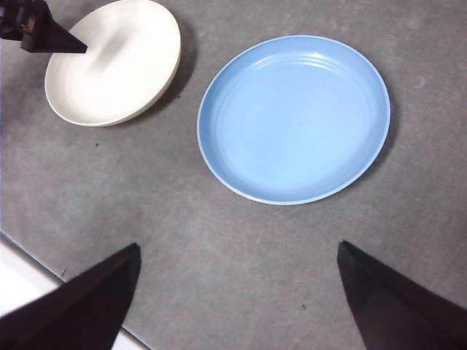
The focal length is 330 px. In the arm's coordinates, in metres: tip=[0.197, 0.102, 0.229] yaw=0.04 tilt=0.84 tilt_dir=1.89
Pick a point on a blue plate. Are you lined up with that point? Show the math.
Blue plate: at (293, 119)
Spot straight below the gripper: (302, 296)
Offset right in the image ≈ 0.004 m
Offset up in the image ≈ 0.184 m
Image right, in the arm's axes = (cos(yaw), sin(yaw)) = (cos(0.04), sin(0.04)) = (0.999, 0.040)
Image up, in the arm's axes = (-sin(yaw), cos(yaw)) = (-0.040, 0.999)
Move = offset right * image right + offset up * image up = 0.004 * (0.999, 0.040) + 0.184 * (-0.040, 0.999) = (-0.003, 0.184) m
New position = tip + move = (0.197, 0.102) + (-0.003, 0.184) = (0.194, 0.286) m
Distance to move = sqrt((-0.003)^2 + 0.184^2) = 0.184 m
Lined up (within 0.02 m)? 0.184 >= 0.02, so no
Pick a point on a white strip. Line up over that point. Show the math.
White strip: at (22, 273)
Spot straight below the gripper: (302, 296)
Offset right in the image ≈ -0.317 m
Offset up in the image ≈ 0.027 m
Image right, in the arm's axes = (cos(yaw), sin(yaw)) = (cos(0.04), sin(0.04)) = (0.999, 0.040)
Image up, in the arm's axes = (-sin(yaw), cos(yaw)) = (-0.040, 0.999)
Move = offset right * image right + offset up * image up = -0.317 * (0.999, 0.040) + 0.027 * (-0.040, 0.999) = (-0.318, 0.014) m
New position = tip + move = (0.197, 0.102) + (-0.318, 0.014) = (-0.121, 0.116) m
Distance to move = sqrt((-0.318)^2 + 0.014^2) = 0.318 m
Already lined up (within 0.02 m)? 0.318 >= 0.02, so no
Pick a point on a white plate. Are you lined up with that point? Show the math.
White plate: at (117, 61)
Spot straight below the gripper: (302, 296)
Offset right in the image ≈ -0.228 m
Offset up in the image ≈ 0.303 m
Image right, in the arm's axes = (cos(yaw), sin(yaw)) = (cos(0.04), sin(0.04)) = (0.999, 0.040)
Image up, in the arm's axes = (-sin(yaw), cos(yaw)) = (-0.040, 0.999)
Move = offset right * image right + offset up * image up = -0.228 * (0.999, 0.040) + 0.303 * (-0.040, 0.999) = (-0.240, 0.294) m
New position = tip + move = (0.197, 0.102) + (-0.240, 0.294) = (-0.043, 0.396) m
Distance to move = sqrt((-0.240)^2 + 0.294^2) = 0.380 m
Lined up (within 0.02 m)? 0.380 >= 0.02, so no
